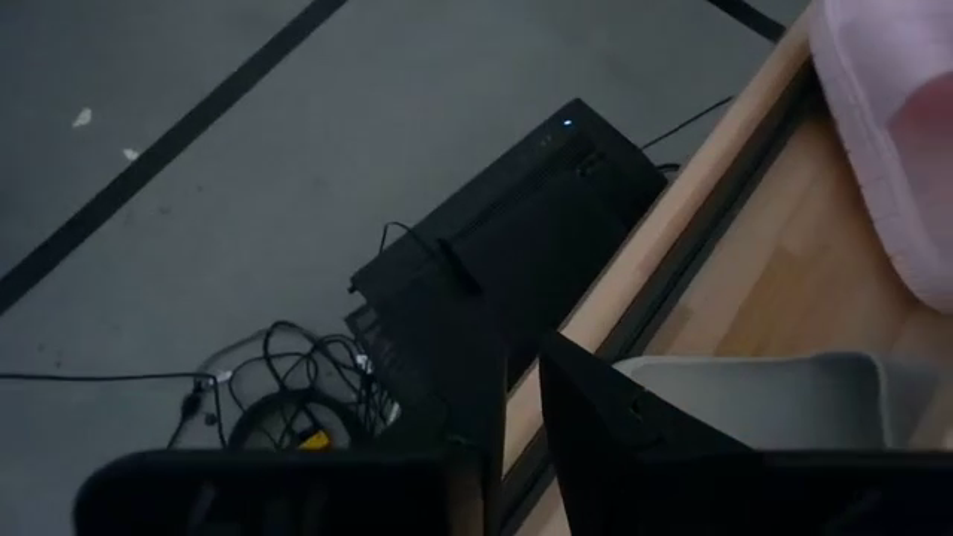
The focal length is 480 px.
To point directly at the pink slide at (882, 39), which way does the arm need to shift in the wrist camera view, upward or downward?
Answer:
up
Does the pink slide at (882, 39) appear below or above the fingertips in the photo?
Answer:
above
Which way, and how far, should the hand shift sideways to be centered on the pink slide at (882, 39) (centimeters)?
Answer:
right: 23.7 cm
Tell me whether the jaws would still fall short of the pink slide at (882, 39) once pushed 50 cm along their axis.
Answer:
no
